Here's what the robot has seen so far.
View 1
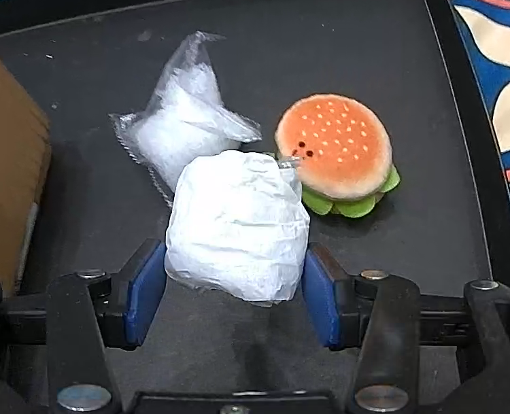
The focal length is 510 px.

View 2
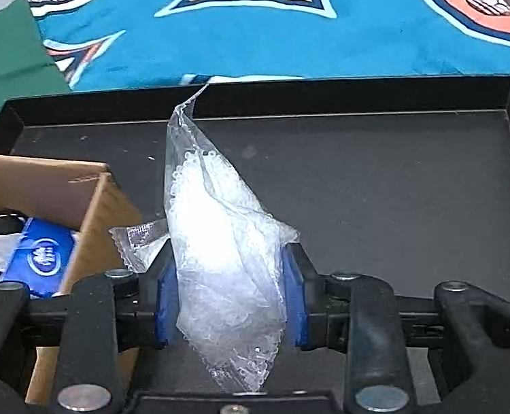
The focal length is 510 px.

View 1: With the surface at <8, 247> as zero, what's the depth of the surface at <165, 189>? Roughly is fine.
4 centimeters
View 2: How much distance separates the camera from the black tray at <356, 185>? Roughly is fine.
32 centimeters
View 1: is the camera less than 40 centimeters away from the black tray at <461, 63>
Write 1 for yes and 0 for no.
1
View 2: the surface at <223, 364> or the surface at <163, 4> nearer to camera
the surface at <223, 364>
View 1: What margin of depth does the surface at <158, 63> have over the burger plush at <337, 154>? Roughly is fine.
8 centimeters
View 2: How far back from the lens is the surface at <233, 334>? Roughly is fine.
13 centimeters
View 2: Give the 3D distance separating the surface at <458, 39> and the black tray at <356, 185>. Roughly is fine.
17 centimeters
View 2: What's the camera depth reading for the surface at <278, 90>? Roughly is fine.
35 centimeters
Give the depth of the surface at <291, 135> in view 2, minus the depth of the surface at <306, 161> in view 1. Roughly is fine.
13 centimeters
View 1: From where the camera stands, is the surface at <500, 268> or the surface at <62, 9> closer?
the surface at <500, 268>
